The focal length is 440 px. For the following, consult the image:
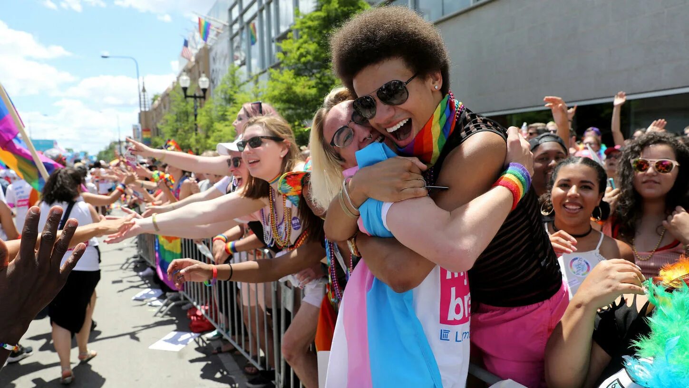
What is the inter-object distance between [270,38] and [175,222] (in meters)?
24.1

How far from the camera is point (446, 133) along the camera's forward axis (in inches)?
63.2

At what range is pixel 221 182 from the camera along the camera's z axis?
541 centimetres

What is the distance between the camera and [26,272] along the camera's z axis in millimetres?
1561

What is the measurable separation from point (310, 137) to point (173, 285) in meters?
5.27

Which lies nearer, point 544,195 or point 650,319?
point 650,319

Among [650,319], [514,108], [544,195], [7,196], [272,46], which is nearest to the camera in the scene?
[650,319]

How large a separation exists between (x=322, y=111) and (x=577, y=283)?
1841 millimetres

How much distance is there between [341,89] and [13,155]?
4.08 meters

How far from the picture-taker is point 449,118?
1620 millimetres

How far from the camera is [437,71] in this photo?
1.61m

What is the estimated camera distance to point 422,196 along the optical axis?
1.45 meters

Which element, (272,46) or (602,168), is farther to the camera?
(272,46)

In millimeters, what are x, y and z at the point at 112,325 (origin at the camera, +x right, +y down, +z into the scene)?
(-3165, 1797, 6020)

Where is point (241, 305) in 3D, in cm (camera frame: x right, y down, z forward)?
(-101, 111, 435)

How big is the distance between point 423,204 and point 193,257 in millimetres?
5065

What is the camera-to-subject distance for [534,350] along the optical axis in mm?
1760

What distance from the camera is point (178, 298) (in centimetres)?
701

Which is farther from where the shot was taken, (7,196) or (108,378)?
(7,196)

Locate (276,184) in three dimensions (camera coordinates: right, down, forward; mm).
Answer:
(-507, -69, 3262)

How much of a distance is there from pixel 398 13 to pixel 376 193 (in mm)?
661

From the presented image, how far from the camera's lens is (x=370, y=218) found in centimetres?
160

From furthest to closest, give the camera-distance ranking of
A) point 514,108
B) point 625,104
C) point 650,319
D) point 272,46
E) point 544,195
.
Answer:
point 272,46
point 514,108
point 625,104
point 544,195
point 650,319
